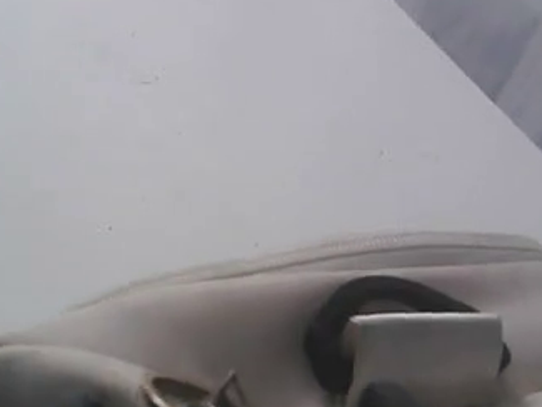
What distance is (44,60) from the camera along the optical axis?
557mm

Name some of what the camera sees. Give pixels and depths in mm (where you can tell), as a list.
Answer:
- table [19,85]: 530 mm
- black D-ring [327,327]

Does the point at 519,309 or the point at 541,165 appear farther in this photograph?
the point at 541,165

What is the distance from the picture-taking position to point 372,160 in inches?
23.32

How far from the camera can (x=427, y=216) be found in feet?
1.851

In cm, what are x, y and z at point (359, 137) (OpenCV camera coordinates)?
(6.4, -4.8, 60.8)

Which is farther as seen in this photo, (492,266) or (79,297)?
(79,297)

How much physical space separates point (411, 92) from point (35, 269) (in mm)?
372

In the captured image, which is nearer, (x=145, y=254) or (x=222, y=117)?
(x=145, y=254)

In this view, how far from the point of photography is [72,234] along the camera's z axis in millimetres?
448

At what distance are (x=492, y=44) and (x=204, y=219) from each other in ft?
1.474

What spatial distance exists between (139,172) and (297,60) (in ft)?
0.691

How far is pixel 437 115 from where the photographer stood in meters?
0.668

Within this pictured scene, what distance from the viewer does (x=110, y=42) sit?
59.9 centimetres

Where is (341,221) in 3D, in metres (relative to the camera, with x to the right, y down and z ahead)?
(0.045, 0.011, 0.531)

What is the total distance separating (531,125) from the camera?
79.9 cm

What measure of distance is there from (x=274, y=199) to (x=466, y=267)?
30.7 cm

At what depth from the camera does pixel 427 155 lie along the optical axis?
24.42 inches
